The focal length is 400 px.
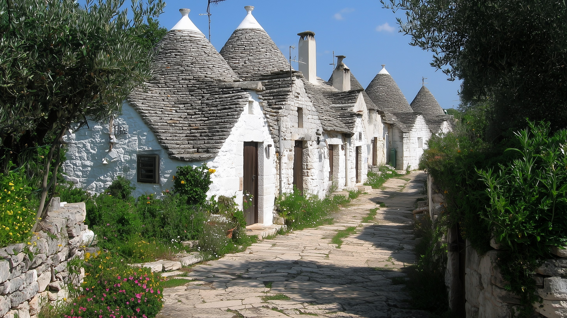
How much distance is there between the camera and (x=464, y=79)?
18.4 ft

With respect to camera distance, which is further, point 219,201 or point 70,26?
point 219,201

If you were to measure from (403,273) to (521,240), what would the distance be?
3.40 m

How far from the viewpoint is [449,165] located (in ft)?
13.8

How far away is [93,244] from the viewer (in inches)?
233

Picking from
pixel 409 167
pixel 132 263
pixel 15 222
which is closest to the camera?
pixel 15 222

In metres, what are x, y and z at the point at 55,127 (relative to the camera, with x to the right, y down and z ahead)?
(-2.42, -0.34, 4.25)

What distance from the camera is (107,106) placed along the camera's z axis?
4.44 meters

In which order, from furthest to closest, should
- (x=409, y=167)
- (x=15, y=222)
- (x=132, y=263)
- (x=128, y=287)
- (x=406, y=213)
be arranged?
1. (x=409, y=167)
2. (x=406, y=213)
3. (x=132, y=263)
4. (x=128, y=287)
5. (x=15, y=222)

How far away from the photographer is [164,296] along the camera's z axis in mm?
5129

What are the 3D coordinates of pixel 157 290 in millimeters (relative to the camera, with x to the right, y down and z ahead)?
(-1420, 1475, 4496)

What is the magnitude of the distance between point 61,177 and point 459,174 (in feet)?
25.5

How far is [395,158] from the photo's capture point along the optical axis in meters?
26.5

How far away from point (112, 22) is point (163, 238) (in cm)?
424

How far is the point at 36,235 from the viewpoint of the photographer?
387 centimetres

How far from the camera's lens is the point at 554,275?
2.98 metres

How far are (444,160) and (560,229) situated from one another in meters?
2.58

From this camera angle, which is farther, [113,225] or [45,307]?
[113,225]

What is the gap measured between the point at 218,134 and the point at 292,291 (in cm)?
427

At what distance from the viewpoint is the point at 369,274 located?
20.5ft

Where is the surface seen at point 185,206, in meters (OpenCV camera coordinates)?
(-1.92, 0.93, 7.82)

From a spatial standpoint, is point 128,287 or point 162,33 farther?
point 162,33

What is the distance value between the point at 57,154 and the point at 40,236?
33.3 inches
